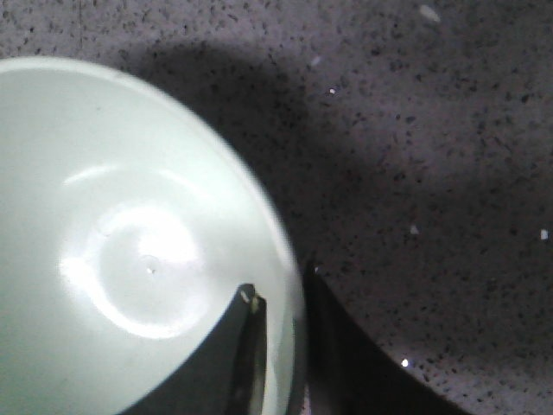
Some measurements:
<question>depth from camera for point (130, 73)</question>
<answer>around 15.6 cm</answer>
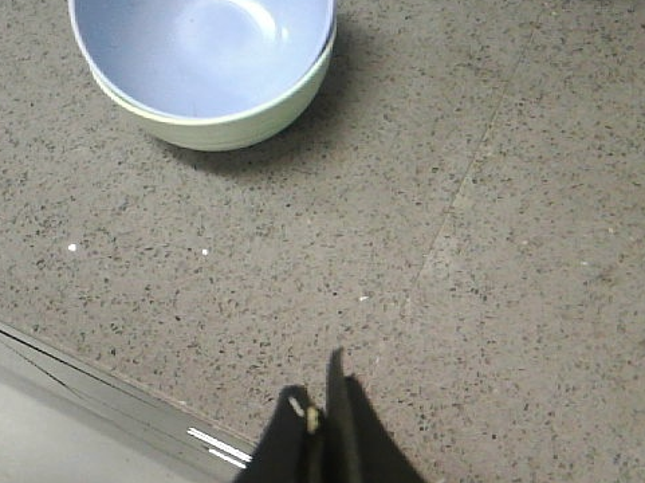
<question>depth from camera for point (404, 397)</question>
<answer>around 30.7 cm</answer>
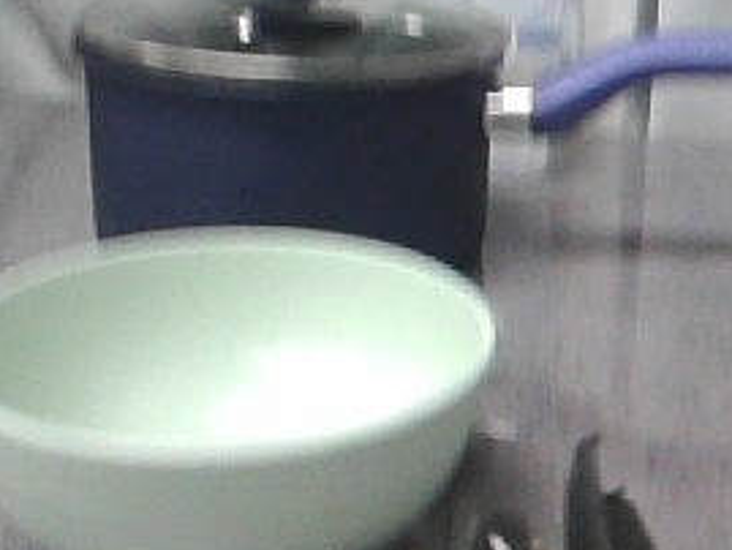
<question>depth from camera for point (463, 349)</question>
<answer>around 35.6 cm</answer>
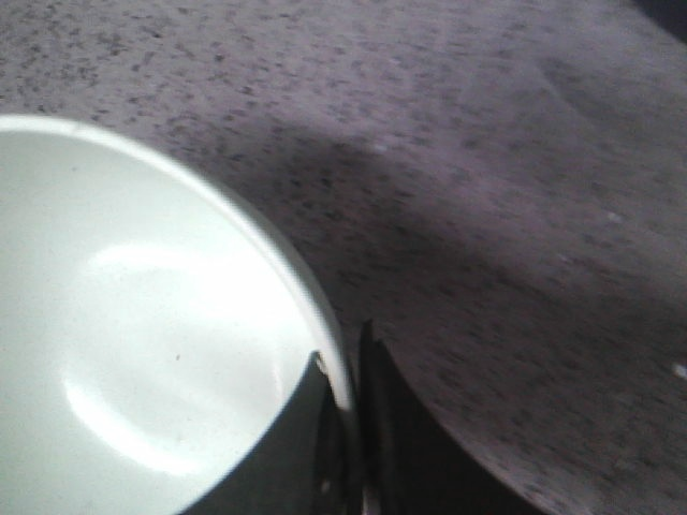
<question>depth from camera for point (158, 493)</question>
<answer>around 15.1 cm</answer>
